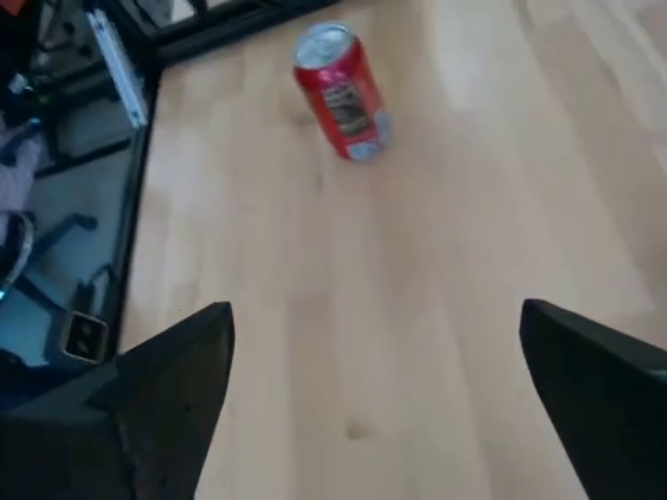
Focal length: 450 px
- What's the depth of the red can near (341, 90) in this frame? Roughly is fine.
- About 386 millimeters
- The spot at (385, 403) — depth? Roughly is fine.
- About 344 millimeters
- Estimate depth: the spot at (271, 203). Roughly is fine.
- About 476 millimeters
